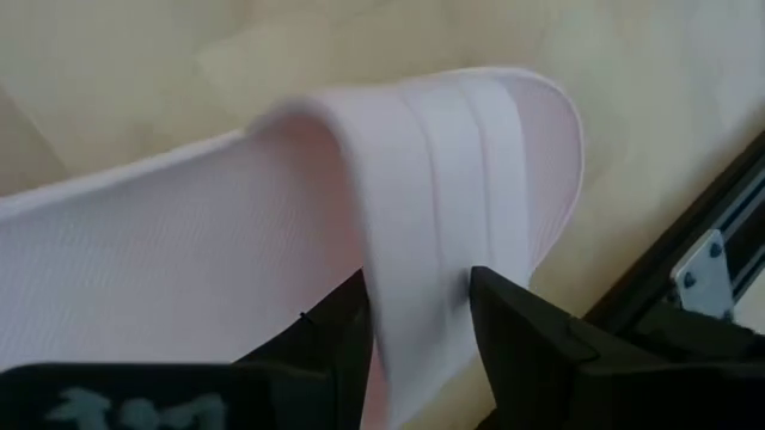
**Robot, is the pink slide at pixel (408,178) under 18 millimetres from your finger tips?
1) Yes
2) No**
2) No

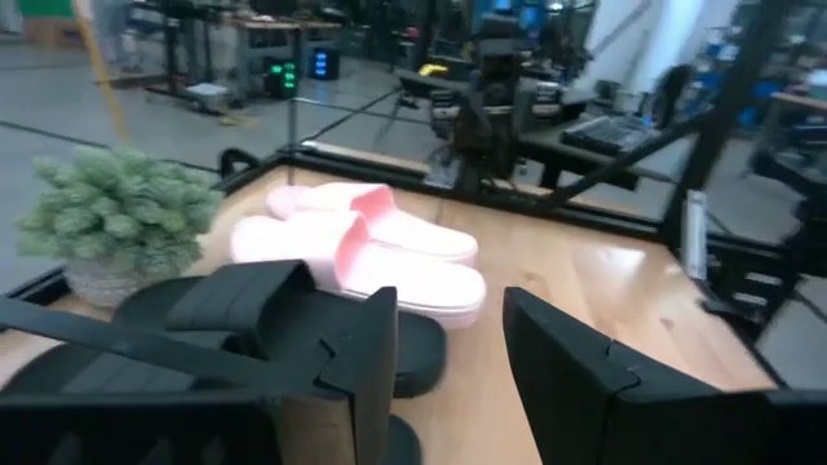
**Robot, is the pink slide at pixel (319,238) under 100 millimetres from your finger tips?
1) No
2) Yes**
1) No

